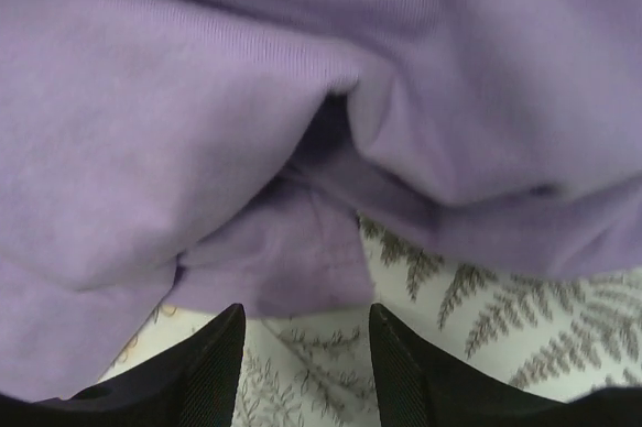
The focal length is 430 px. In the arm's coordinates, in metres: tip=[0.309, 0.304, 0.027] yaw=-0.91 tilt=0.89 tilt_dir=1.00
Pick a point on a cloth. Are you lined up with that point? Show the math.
Cloth: pixel (153, 139)
Where the gripper would land if it went straight down: (319, 309)
Offset right in the image: about -0.016 m
Offset up in the image: about 0.051 m
Image right, in the arm's axes = (cos(yaw), sin(yaw)) = (cos(-0.91), sin(-0.91)) = (0.614, -0.790)
Image up, in the arm's axes = (-sin(yaw), cos(yaw)) = (0.790, 0.614)
Move = offset right * image right + offset up * image up = -0.016 * (0.614, -0.790) + 0.051 * (0.790, 0.614) = (0.030, 0.044) m
Goal = tip + move = (0.309, 0.304) + (0.030, 0.044) = (0.339, 0.348) m
Length of the move = sqrt(0.030^2 + 0.044^2) = 0.053 m
Lined up (within 0.02 m)? 0.053 >= 0.02, so no
